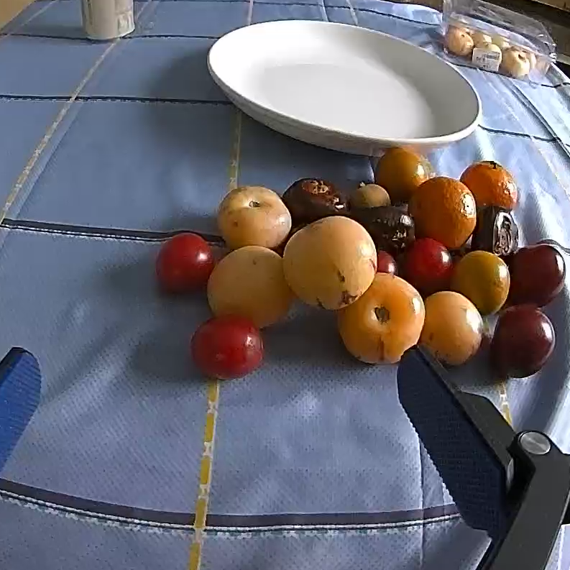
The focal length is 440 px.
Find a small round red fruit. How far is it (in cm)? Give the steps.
Position in the image: (228, 343)
Edges: (190, 351), (262, 344)
Size in the image = √((262 − 190)² + (351 − 344)²) = 72 px
Actual size ≈ 3.3 cm
Distance from the camera = focal length × actual size / size in the image = 440 × 3.3 / 72 = 20.2 cm
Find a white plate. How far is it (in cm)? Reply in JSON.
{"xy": [340, 87], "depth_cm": 40.7}
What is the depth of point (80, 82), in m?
0.413
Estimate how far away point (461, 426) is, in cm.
7.5
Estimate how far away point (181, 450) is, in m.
0.178
